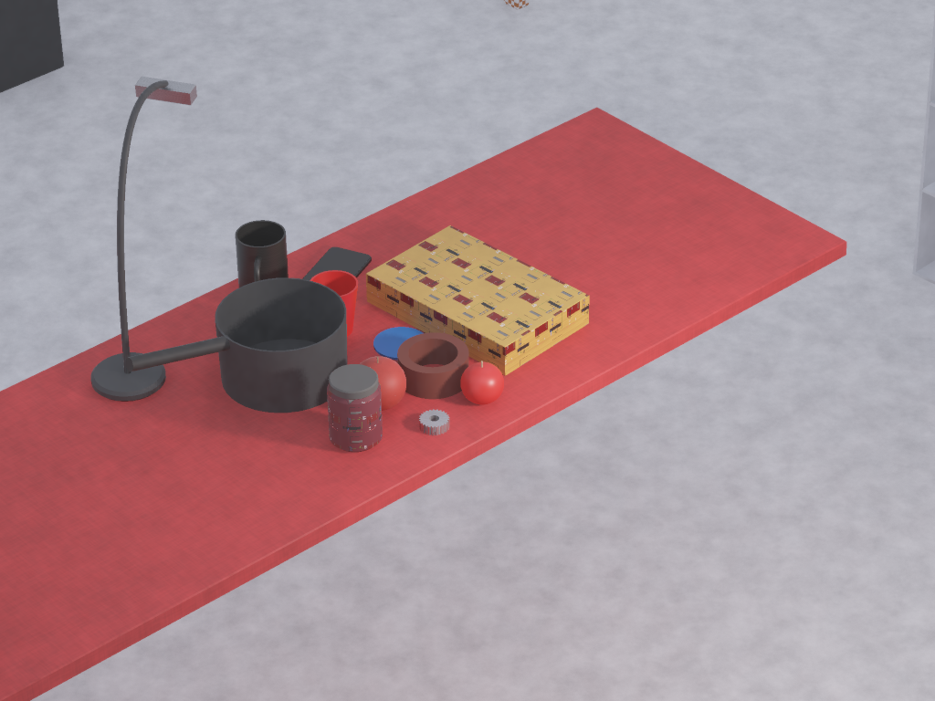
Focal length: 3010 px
what is distance of the jar at <354, 408> to the camera
Give it in metres.
4.42
Distance, the box at <478, 298> to the gear at <434, 422>? Give it in metres.
0.28
How far away from the viewer does point <283, 271> sit? Give it in metres.
4.78
Find the distance between the gear at <434, 422> and the camera. Give it in metres.
4.50
How far is the box at <478, 298> from me, looking through this camera? Give it in metres.
4.70
